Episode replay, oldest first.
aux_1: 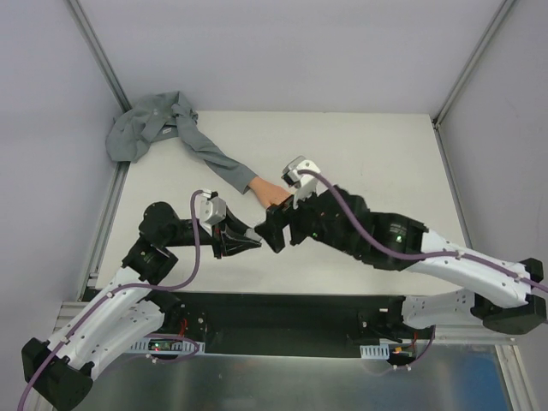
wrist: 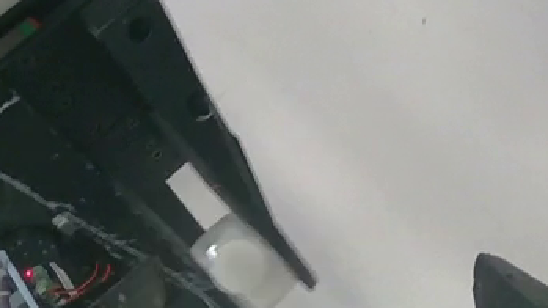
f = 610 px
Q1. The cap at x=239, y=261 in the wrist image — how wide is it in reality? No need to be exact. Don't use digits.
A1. Two centimetres.

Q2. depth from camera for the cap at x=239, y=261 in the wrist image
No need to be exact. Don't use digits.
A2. Twenty-one centimetres.

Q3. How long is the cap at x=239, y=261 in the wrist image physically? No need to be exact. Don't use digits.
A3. Four centimetres.

